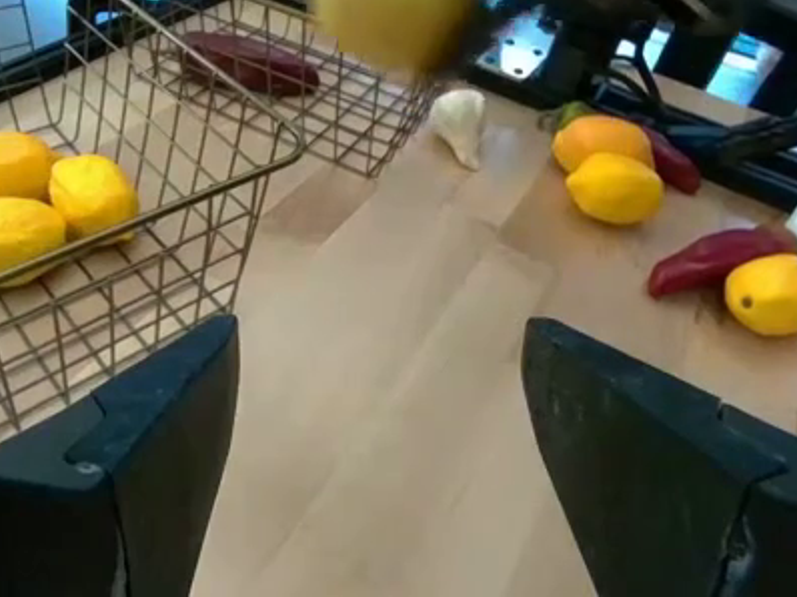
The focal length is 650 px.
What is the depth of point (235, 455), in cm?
32.3
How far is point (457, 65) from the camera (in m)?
0.228
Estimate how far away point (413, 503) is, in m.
0.315
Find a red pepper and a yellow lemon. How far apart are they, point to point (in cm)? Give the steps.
Red pepper: at (699, 265), depth ≈ 43.3 cm
Yellow lemon: at (775, 287), depth ≈ 39.9 cm
Gap across the image ≈ 3.0 cm
Depth gap = 43.3 - 39.9 = 3.4 cm
Total distance = √(gap across the image² + depth gap²) = √(3.0² + 3.4²) = 4.5 cm
